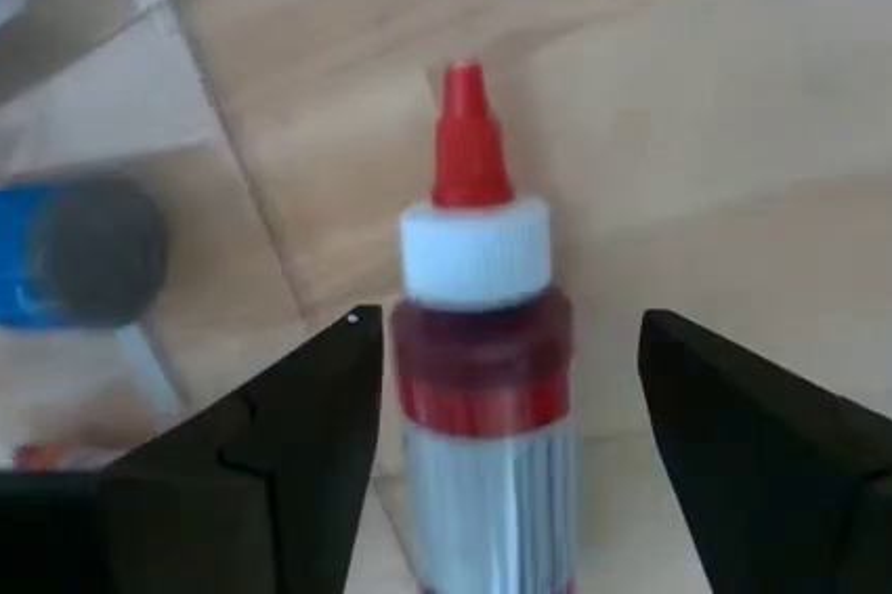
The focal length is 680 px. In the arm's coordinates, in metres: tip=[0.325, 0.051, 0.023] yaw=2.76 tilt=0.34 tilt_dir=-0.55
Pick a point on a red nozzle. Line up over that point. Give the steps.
Red nozzle: pixel (475, 185)
Where the gripper would land: (533, 306)
Gap right in the picture ≈ -0.013 m
Gap up in the picture ≈ 0.019 m
Picture right, in the arm's axes = (cos(yaw), sin(yaw)) = (cos(2.76), sin(2.76)) = (-0.928, 0.372)
Picture up, in the arm's axes = (-sin(yaw), cos(yaw)) = (-0.372, -0.928)
Move = gap right × picture right + gap up × picture up = -0.013 × (-0.928, 0.372) + 0.019 × (-0.372, -0.928) = (0.005, -0.022) m
New position = tip + move = (0.325, 0.051) + (0.005, -0.022) = (0.330, 0.029) m
Distance to move = √(0.005² + (-0.022)²) = 0.023 m
Already lined up (within 0.02 m)? 0.023 ≥ 0.02, so no
